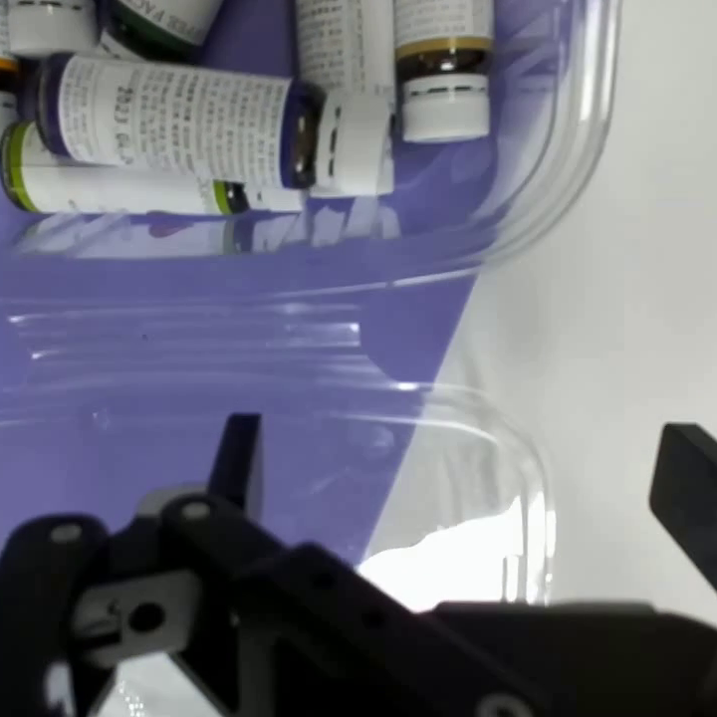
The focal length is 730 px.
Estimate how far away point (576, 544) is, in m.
0.223
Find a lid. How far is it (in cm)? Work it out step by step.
Pixel: (447, 98)
Edge pixels: (402, 110), (489, 106)
Size in the image = sqrt((489 - 402)**2 + (110 - 106)**2) = 87 px
Physical size ~ 2.2 cm
Depth = focal length * physical size / size in the image = 730 * 2.2 / 87 = 18.5 cm
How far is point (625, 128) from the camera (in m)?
0.196
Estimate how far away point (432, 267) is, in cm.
20.8
